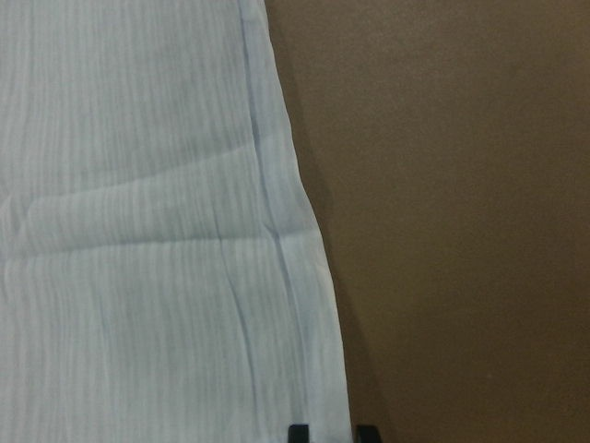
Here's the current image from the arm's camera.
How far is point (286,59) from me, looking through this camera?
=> Around 20 cm.
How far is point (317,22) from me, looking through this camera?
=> Around 21 cm.
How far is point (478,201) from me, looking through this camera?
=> Around 17 cm.
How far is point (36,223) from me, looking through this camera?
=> Around 20 cm.
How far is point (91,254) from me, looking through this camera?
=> Around 19 cm.
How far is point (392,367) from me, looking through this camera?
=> Around 16 cm.
